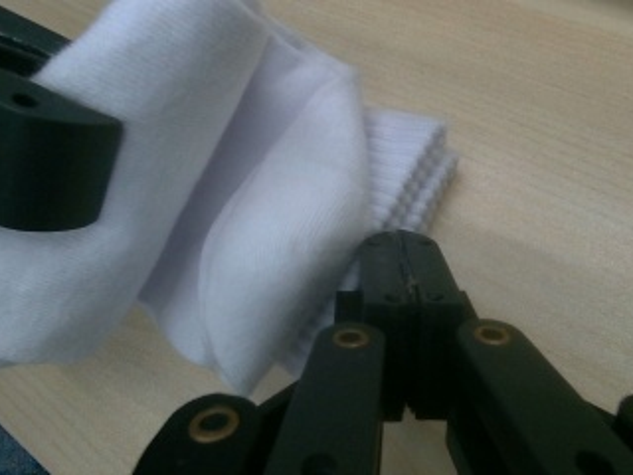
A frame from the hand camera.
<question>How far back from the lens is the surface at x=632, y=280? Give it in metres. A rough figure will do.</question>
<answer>0.10 metres</answer>
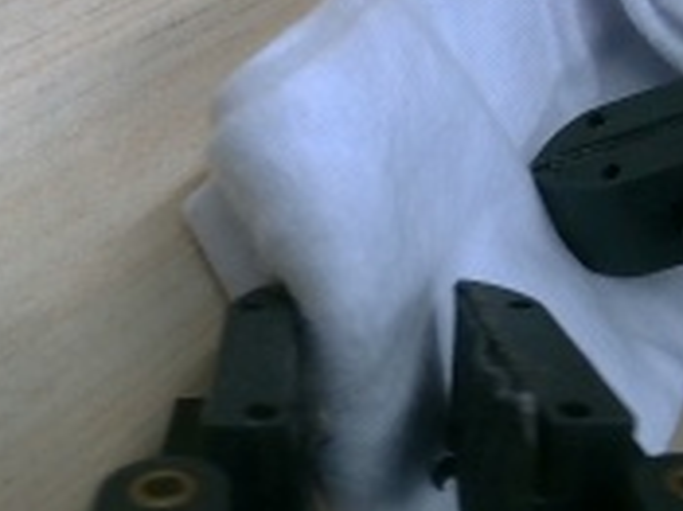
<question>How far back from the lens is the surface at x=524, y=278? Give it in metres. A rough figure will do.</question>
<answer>0.12 metres</answer>
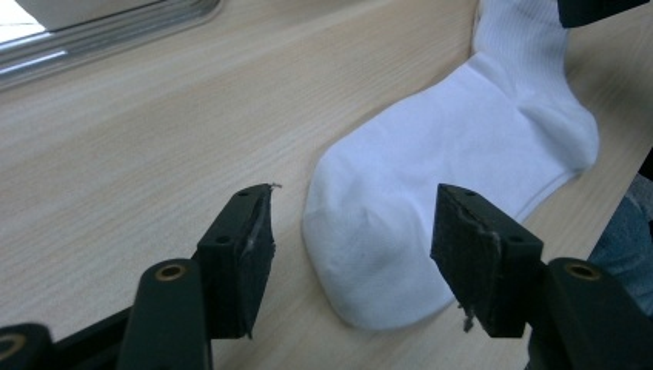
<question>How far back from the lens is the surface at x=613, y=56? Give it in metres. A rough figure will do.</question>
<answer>0.31 metres</answer>
